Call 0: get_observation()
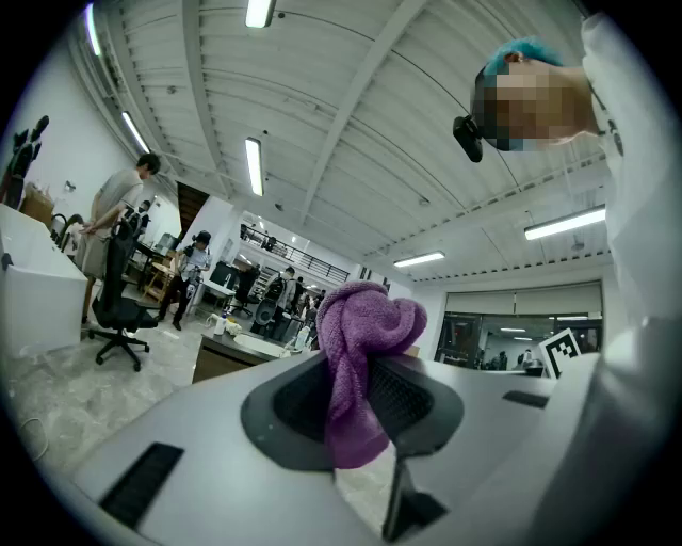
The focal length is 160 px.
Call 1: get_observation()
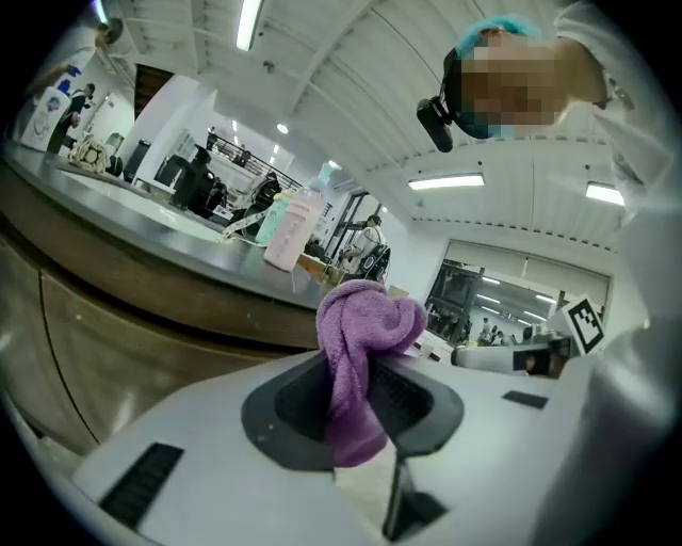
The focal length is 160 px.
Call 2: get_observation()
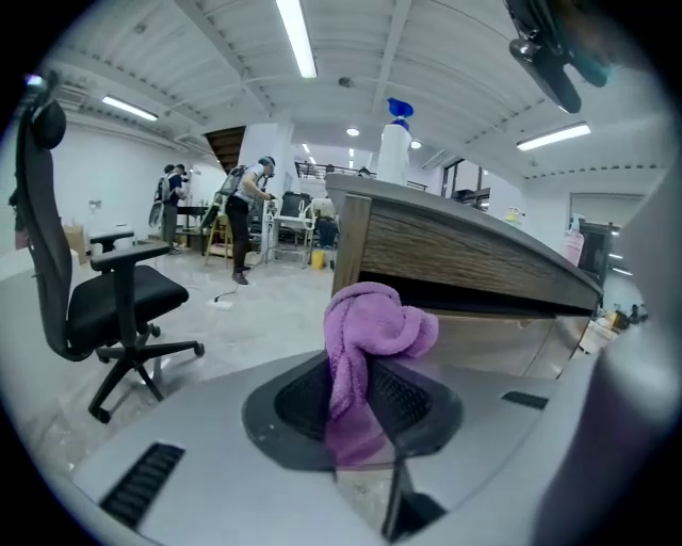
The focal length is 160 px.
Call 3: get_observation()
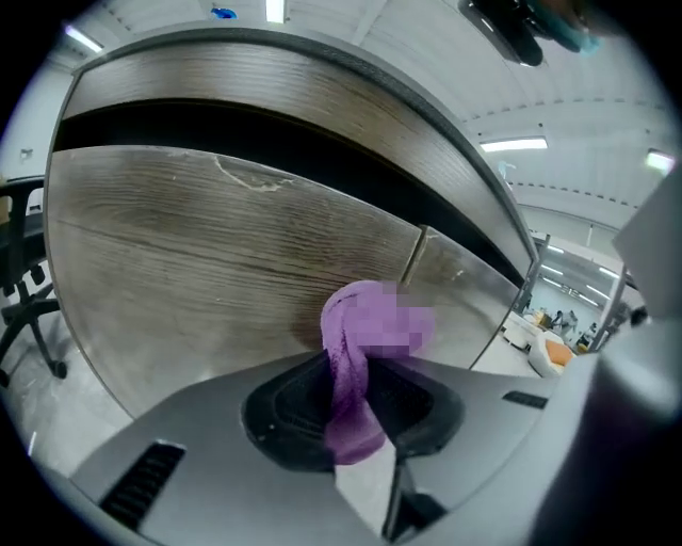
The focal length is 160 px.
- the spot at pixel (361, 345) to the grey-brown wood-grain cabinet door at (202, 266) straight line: 0.11 m.
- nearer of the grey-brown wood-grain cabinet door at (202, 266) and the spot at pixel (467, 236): The grey-brown wood-grain cabinet door at (202, 266).
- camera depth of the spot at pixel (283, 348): 0.12 m.
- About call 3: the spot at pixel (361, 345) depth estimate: 0.09 m.
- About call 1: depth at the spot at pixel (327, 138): 2.39 m.
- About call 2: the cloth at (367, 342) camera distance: 0.09 m.
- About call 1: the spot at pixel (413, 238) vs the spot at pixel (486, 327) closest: The spot at pixel (486, 327).
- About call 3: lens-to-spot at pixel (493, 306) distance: 0.23 m.
